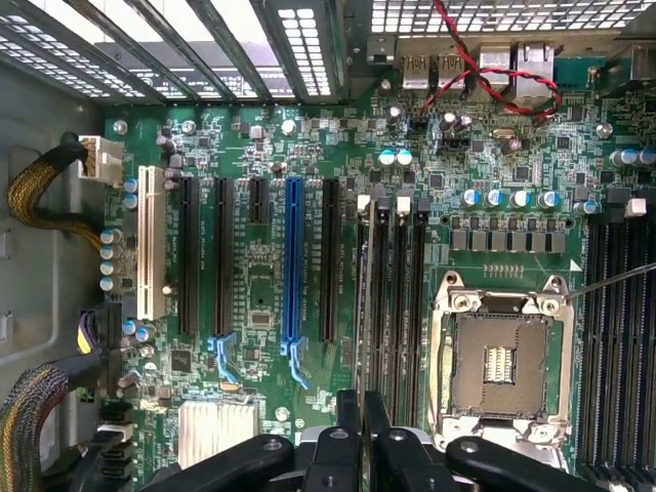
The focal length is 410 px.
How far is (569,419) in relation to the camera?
8.67 inches

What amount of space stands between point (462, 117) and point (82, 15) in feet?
0.56

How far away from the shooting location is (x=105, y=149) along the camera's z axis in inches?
8.64

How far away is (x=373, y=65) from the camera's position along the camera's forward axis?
0.21m

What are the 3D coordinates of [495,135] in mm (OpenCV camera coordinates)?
(92, -63, 218)

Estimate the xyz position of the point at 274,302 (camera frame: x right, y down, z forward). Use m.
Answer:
(-0.031, 0.030, 0.234)

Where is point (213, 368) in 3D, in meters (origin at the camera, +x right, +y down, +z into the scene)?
(-0.067, 0.070, 0.238)

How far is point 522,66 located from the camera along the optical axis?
18.9cm

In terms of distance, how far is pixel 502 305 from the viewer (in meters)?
0.22

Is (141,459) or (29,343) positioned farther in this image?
(141,459)

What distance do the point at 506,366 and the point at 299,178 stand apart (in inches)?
6.09

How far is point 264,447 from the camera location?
0.10 meters

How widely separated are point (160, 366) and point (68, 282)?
70 millimetres

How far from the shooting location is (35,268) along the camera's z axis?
0.657ft

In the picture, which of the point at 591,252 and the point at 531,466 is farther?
the point at 591,252

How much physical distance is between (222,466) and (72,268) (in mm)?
182

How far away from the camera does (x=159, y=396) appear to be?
0.24 meters

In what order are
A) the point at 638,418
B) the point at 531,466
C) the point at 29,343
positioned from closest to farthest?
1. the point at 531,466
2. the point at 29,343
3. the point at 638,418

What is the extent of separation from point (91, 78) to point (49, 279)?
0.10m

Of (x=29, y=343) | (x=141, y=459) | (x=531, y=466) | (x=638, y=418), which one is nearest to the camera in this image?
(x=531, y=466)

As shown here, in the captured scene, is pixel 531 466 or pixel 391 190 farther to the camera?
pixel 391 190

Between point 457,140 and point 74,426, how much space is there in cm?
27.2

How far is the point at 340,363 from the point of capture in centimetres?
23.2
